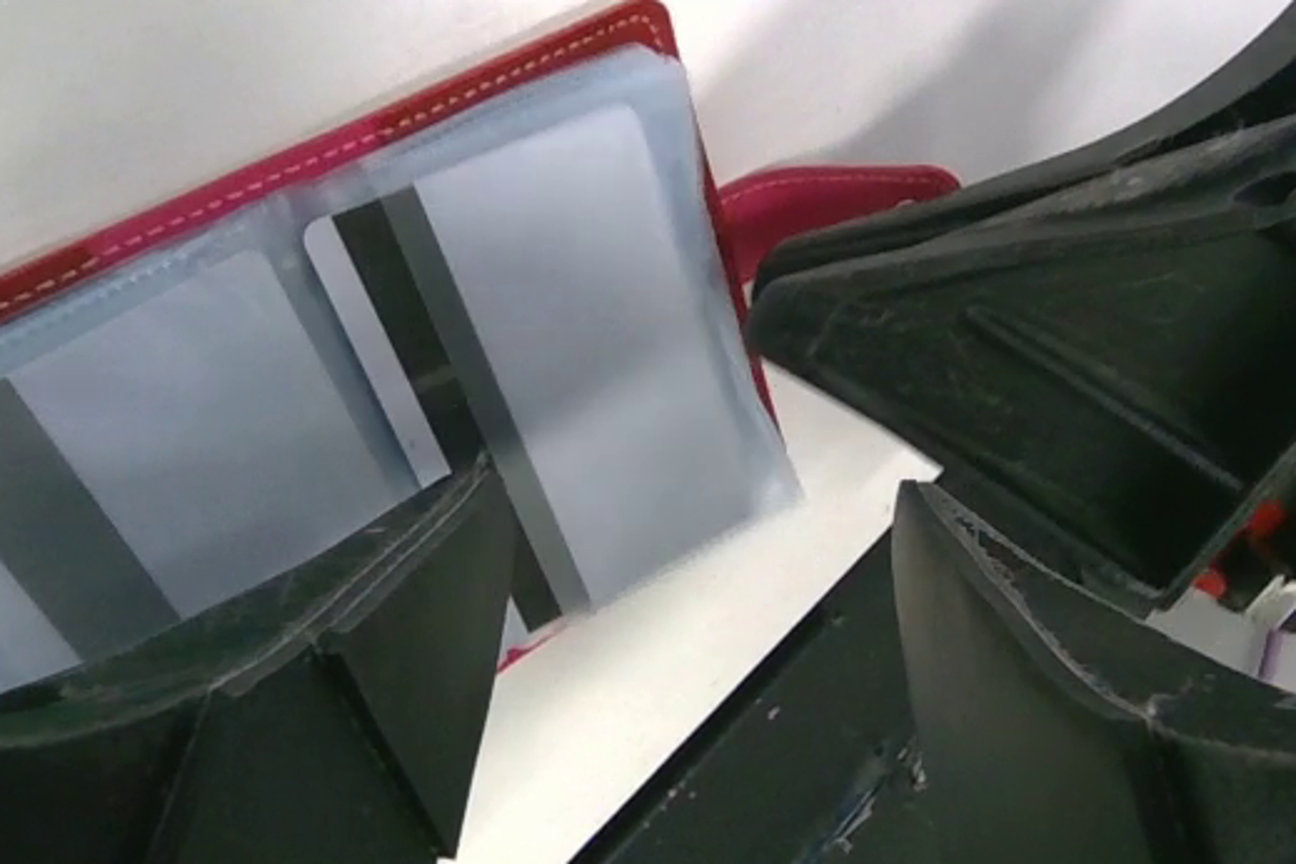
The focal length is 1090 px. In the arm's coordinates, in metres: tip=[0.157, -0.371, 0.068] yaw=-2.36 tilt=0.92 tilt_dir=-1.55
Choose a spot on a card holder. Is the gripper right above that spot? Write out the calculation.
Card holder: at (463, 300)
Going straight down, the gripper lands at: (503, 411)
Offset right in the image ≈ -0.006 m
Offset up in the image ≈ 0.020 m
Image right, in the arm's axes = (cos(yaw), sin(yaw)) = (cos(-2.36), sin(-2.36)) = (-0.710, -0.704)
Image up, in the arm's axes = (-sin(yaw), cos(yaw)) = (0.704, -0.710)
Move = offset right × image right + offset up × image up = -0.006 × (-0.710, -0.704) + 0.020 × (0.704, -0.710) = (0.018, -0.010) m
Target = tip + move = (0.157, -0.371) + (0.018, -0.010) = (0.175, -0.381) m
Length of the move = √(0.018² + (-0.010)²) = 0.021 m
Lined up (within 0.02 m)? 0.021 ≥ 0.02, so no
